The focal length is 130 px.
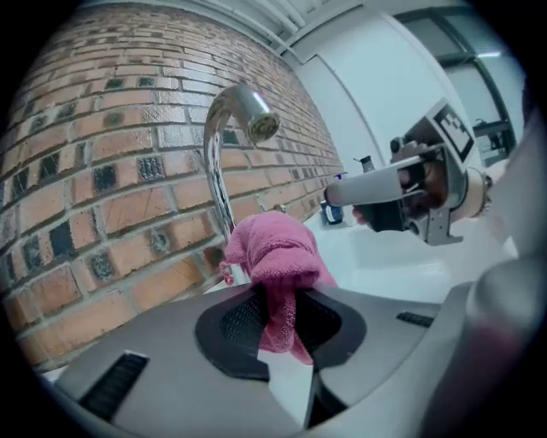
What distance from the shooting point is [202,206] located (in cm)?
21.8

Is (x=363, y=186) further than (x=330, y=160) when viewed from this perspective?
No

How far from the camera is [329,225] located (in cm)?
46.7

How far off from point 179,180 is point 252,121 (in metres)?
0.204

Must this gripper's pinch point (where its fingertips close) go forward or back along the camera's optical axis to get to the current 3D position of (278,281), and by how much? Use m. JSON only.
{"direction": "back", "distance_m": 0.018}

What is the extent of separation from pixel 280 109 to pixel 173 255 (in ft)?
2.281

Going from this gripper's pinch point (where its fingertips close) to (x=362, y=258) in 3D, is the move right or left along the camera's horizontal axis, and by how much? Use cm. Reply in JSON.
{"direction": "right", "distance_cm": 24.3}

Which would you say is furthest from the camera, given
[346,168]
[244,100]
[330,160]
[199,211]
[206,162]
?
[346,168]

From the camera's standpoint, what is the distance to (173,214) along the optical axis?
17.9 cm

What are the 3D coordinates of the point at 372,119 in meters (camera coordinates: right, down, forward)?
(0.907, -0.915, 0.857)

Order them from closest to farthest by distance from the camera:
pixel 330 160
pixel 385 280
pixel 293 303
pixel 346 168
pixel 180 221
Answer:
pixel 293 303
pixel 180 221
pixel 385 280
pixel 330 160
pixel 346 168

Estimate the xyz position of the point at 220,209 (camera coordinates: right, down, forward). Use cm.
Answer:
(-7.4, -1.1, 16.7)

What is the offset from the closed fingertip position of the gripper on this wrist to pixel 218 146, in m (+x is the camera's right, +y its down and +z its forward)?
(-0.079, -0.141, 0.032)

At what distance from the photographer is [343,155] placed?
115.9cm

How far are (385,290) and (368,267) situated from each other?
8.3 cm

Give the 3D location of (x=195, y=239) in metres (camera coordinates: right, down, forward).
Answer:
(-0.137, 0.038, 0.199)

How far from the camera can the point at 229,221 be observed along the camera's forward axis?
0.172 metres

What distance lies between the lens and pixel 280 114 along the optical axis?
1.626 feet

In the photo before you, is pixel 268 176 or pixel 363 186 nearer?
pixel 363 186

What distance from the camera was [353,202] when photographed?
11.9cm

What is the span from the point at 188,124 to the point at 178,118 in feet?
0.087

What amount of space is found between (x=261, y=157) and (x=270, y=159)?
0.133 feet

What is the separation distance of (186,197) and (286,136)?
0.463 metres

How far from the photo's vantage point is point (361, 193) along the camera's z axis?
11.2 centimetres

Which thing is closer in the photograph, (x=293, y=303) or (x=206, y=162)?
(x=293, y=303)

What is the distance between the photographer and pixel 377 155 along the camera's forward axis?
37.80 inches

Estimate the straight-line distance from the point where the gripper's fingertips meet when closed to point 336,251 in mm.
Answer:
278
